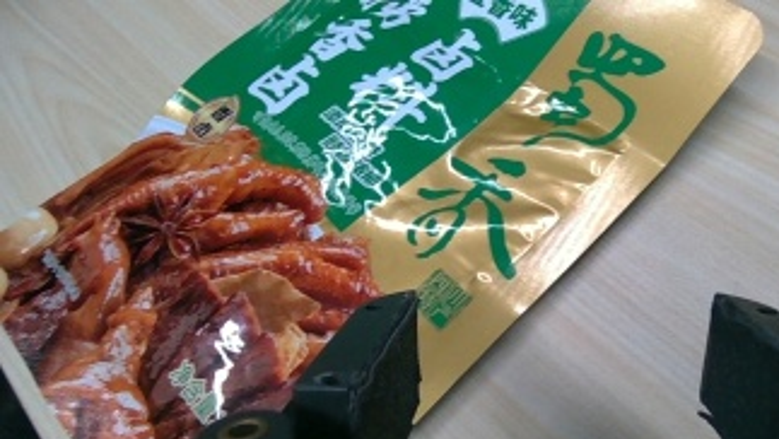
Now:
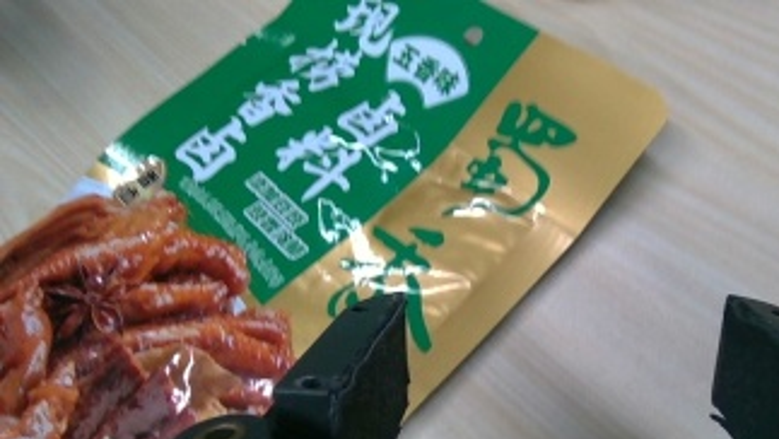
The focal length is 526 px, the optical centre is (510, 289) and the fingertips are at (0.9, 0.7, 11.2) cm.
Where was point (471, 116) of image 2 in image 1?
[550, 49]
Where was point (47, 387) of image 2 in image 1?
[125, 311]
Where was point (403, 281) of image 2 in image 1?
[485, 209]
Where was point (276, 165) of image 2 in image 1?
[350, 98]
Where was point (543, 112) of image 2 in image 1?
[628, 41]
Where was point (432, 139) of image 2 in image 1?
[510, 72]
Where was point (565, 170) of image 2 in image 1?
[652, 98]
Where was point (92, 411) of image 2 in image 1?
[171, 334]
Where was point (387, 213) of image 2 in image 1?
[465, 144]
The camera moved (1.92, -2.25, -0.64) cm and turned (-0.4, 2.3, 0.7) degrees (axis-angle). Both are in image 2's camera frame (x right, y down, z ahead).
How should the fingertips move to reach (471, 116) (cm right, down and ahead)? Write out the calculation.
In image 1: (550, 49)
Lens distortion: small
Corrected for the turn = (550, 49) rotated by (0.4, -2.3, -0.7) degrees = (526, 45)
Disparity in y = 45 − 116 = -71 px
Pixels from centre = 45 − 289 = -244 px
Depth = (focal length × move down − pixels from centre × move ahead) / disparity = (526 × (-2.25) − (-244) × (-0.64)) / (-71) = (-1183.5 − 156.16) / (-71) = -1339.66 / (-71) = 18.9 cm
Right of the camera = (x − centre x) × depth / focal length = (471 − 510) × 18.9 / 526 = -1.4 cm
Down from the camera = (y − centre y) × depth / focal length = (116 − 289) × 18.9 / 526 = -6.2 cm
From the fingertips = (right, down, depth) − fingertips = (-1.4, -6.2, 18.9) − (0.9, 0.7, 11.2) = (-2.3, -6.9, 7.7) cm
If I closed now, would that point be between the fingertips? no
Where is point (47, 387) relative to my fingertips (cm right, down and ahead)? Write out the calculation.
In image 1: (125, 311)
Lens distortion: small
Corrected for the turn = (125, 311) rotated by (0.4, -2.3, -0.7) degrees = (92, 313)
Disparity in y = 313 − 387 = -74 px
Pixels from centre = 313 − 289 = 24 px
Depth = (focal length × move down − pixels from centre × move ahead) / disparity = (526 × (-2.25) − 24 × (-0.64)) / (-74) = (-1183.5 − (-15.36)) / (-74) = -1168.14 / (-74) = 15.8 cm
Right of the camera ≈ -14.1 cm
Down from the camera ≈ 3.0 cm
From the fingertips = (right, down, depth) − fingertips = (-14.1, 3.0, 15.8) − (0.9, 0.7, 11.2) = (-15.0, 2.3, 4.6) cm
If I closed now, would that point be between the fingertips? no
